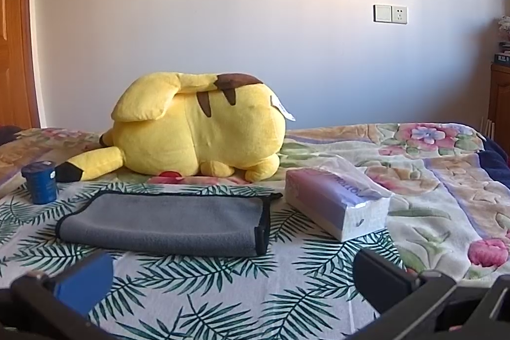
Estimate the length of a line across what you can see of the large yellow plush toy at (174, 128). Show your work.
Real span ≈ 21.7 cm
Opposite edges: (174, 170), (175, 72)
Apparent span = √((175 - 174)² + (170 - 72)²) = 98 px
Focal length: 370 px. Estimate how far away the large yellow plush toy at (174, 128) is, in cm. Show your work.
Distance = focal length × real span / apparent span = 370 × 21.7 / 98 = 81.9 cm
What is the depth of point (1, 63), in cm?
157.9
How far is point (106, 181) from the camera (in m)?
0.719
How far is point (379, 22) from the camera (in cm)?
156.1
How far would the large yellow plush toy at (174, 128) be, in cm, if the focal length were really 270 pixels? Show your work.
Distance = focal length × real span / apparent span = 270 × 21.7 / 98 = 59.8 cm
